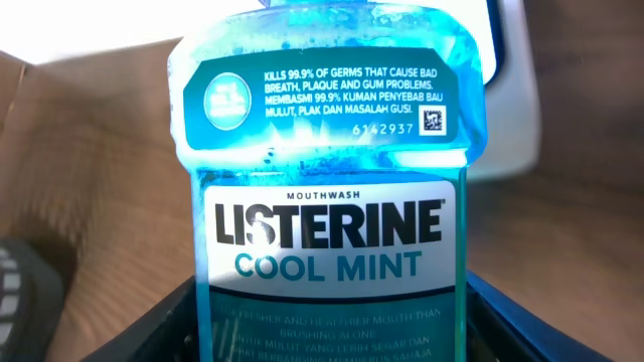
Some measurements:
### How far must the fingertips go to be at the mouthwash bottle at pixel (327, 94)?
Close to 6.0 cm.

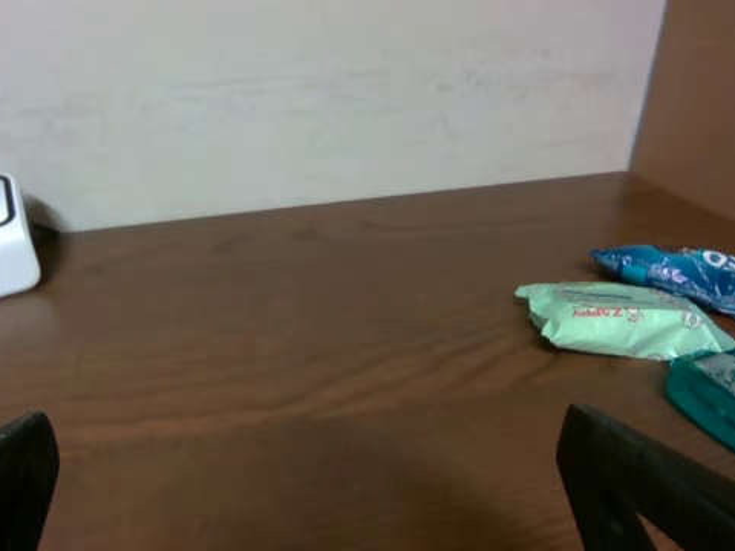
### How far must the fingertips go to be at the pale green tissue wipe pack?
Close to 33.6 cm.

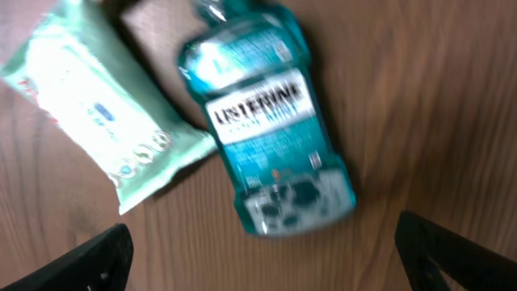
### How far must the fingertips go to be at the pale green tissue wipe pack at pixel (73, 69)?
Close to 14.6 cm.

